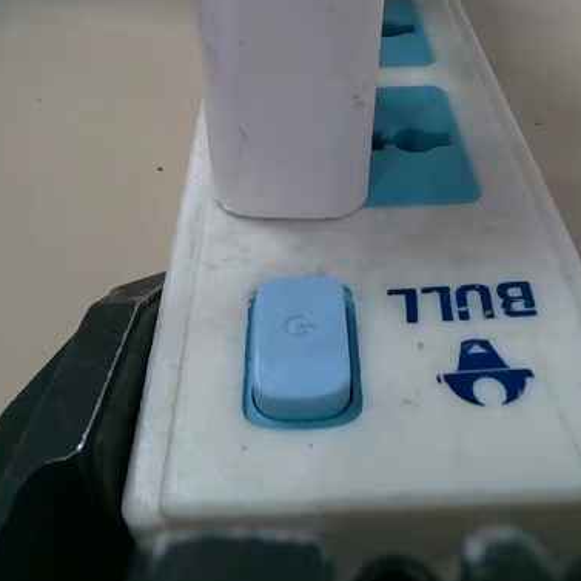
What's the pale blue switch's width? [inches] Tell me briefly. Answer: Something like 0.4 inches.
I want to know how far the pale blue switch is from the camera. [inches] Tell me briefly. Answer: That's 2.7 inches.
